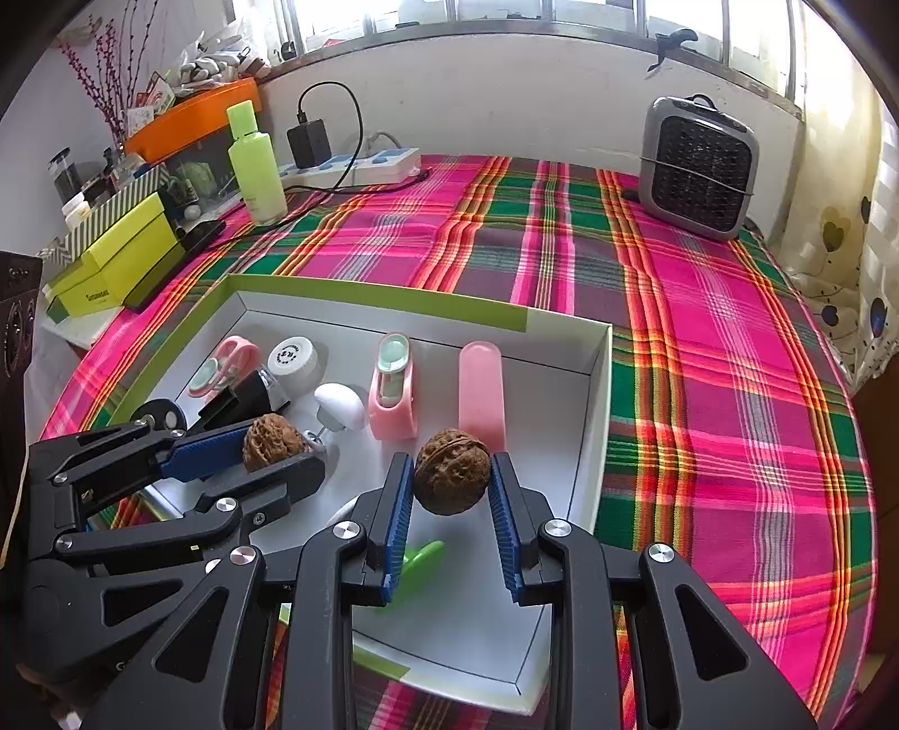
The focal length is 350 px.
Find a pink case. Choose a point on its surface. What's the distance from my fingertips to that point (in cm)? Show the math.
Where the fingertips would meet: at (449, 472), depth ≈ 12.9 cm
Pink case: at (482, 406), depth ≈ 13.0 cm
Forward = object depth − fingertip depth = 13.0 − 12.9 = 0.1 cm
Right of the fingertips ≈ 1.2 cm
Down from the fingertips ≈ -2.5 cm
Total distance = √(forward² + right² + down²) = √(0.1² + 1.2² + (-2.5)²) = 2.8 cm
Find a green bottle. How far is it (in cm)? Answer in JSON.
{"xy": [251, 153], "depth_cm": 26.7}
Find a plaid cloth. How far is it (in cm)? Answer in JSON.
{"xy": [735, 460], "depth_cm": 12.3}
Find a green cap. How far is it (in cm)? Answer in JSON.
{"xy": [241, 117], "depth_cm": 23.6}
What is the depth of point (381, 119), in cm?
45.1
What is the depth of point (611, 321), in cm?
18.7
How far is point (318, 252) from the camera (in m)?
0.266
